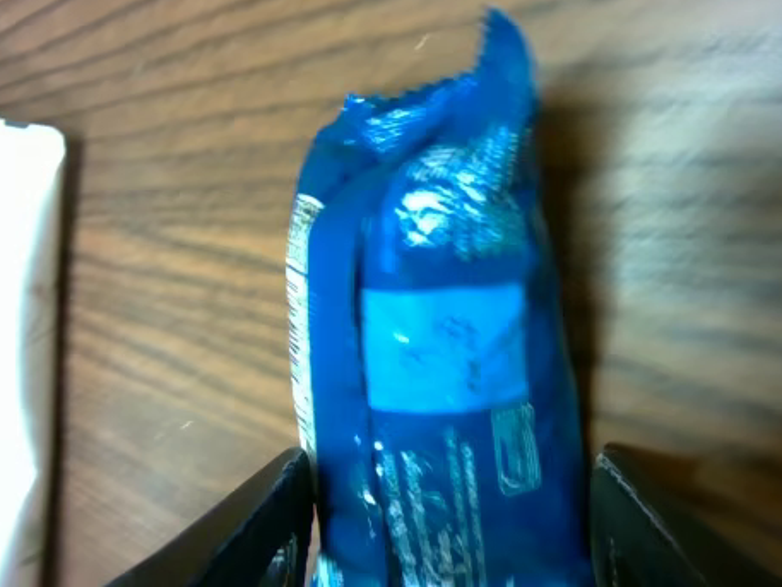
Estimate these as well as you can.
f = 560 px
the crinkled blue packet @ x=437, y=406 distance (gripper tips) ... 0.023 m.
